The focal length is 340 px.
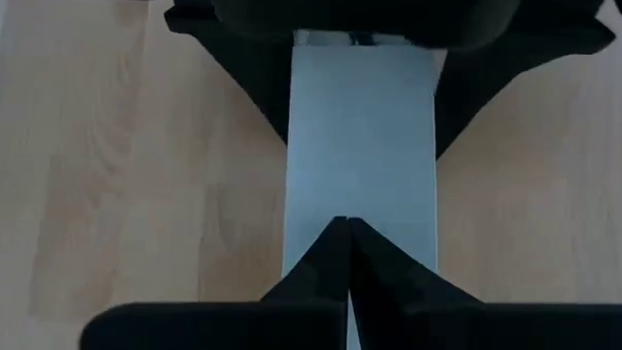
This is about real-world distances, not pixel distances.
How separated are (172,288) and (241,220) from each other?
0.04 m

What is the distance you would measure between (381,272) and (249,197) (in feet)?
0.30

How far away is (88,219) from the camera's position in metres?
0.16

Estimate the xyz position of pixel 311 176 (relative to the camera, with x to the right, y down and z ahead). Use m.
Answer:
(0.000, 0.000, 0.110)

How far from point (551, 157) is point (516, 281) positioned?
55 mm

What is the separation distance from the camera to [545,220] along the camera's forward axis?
0.14 m

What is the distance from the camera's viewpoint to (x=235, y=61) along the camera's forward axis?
0.404 ft

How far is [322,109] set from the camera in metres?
0.11

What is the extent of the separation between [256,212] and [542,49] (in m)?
0.12

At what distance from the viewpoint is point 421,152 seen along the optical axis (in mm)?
109

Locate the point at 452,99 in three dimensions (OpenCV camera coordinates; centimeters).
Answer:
(5.3, -2.8, 12.4)

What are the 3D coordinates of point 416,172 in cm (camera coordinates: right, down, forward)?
(3.4, -0.1, 10.8)

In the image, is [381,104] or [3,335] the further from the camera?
[3,335]

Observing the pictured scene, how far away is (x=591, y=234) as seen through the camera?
5.35 inches

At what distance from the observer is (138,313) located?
0.115 feet

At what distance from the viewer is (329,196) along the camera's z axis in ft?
0.36

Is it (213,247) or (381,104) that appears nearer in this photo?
(381,104)

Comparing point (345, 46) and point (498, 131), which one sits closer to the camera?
point (345, 46)

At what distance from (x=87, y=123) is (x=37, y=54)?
0.04 metres

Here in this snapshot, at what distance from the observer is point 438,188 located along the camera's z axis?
0.14 meters

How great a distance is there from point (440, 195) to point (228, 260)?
0.10 metres
